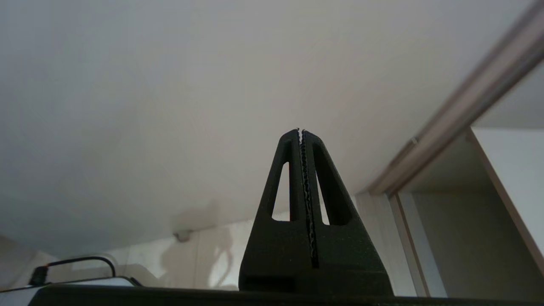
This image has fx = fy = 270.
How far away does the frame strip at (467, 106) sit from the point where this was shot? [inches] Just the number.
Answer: 23
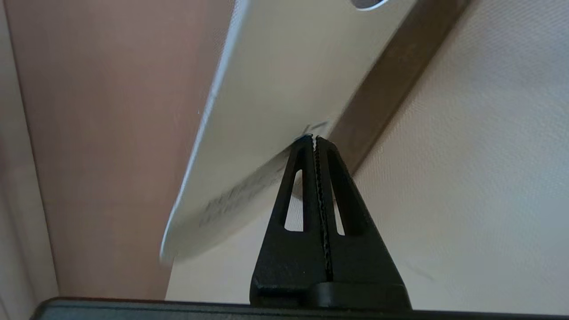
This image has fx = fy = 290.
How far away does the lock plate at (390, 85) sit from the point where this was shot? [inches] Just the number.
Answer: 6
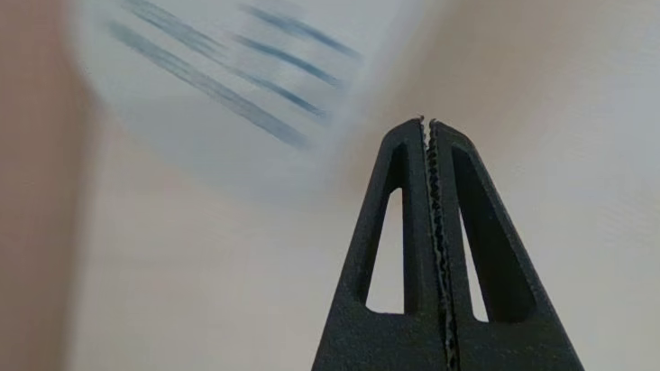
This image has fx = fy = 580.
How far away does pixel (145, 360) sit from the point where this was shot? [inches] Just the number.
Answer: 14
